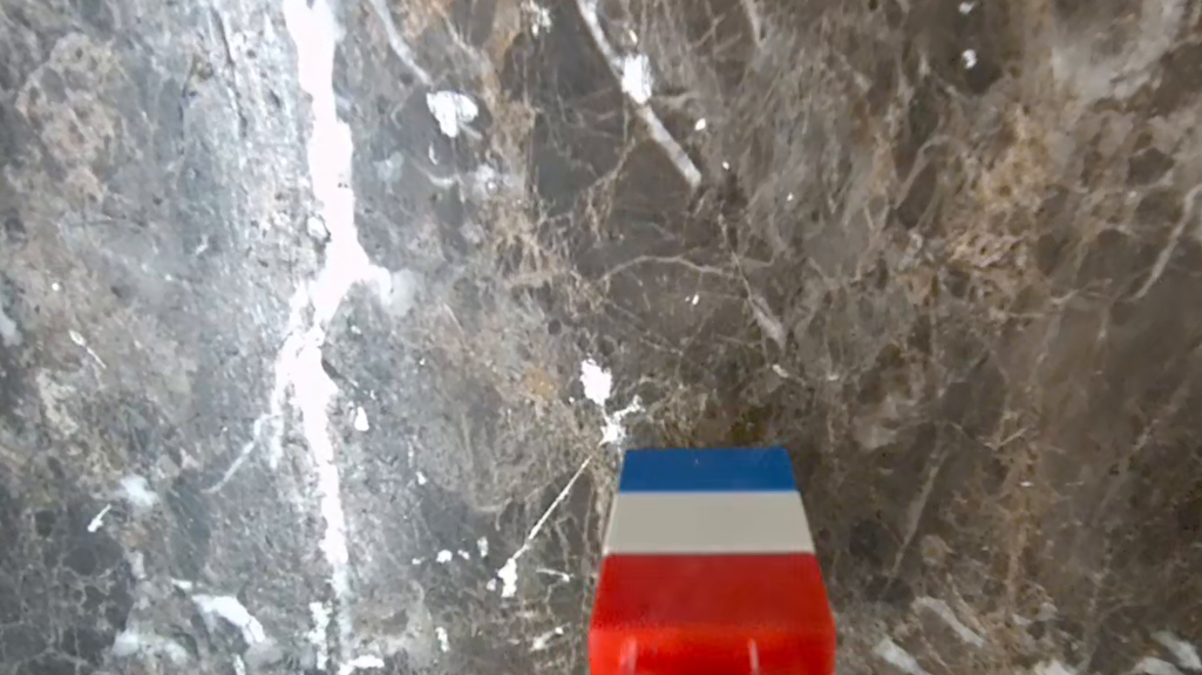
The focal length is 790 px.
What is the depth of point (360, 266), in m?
0.178
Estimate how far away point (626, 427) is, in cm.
19.3
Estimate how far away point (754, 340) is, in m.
0.186
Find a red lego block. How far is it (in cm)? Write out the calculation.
Location: (714, 631)
Opposite edges: (589, 648), (834, 647)
Span in pixels = √((834 - 589)² + (648 - 647)²) = 245 px
Actual span ≈ 3.1 cm
Depth = focal length · actual span / span in pixels = 790 · 3.1 / 245 = 10.0 cm
